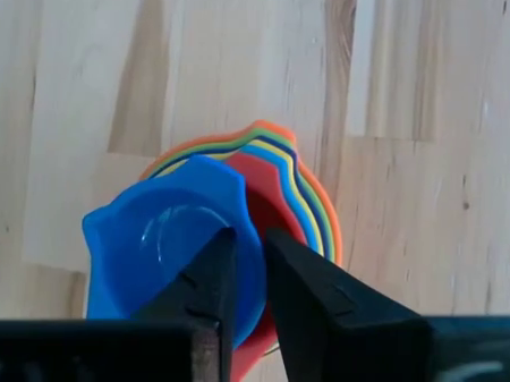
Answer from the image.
<question>What horizontal-and-vertical displacement aligns the gripper with the blue cup located at x=164, y=249? A rough figure will do.</question>
<answer>0.03 m left and 0.01 m down in the end effector's frame.</answer>
<question>Could you estimate how far the blue cup located at x=164, y=249 is from the camera? A rough figure will do.</question>
<answer>About 0.12 m.</answer>
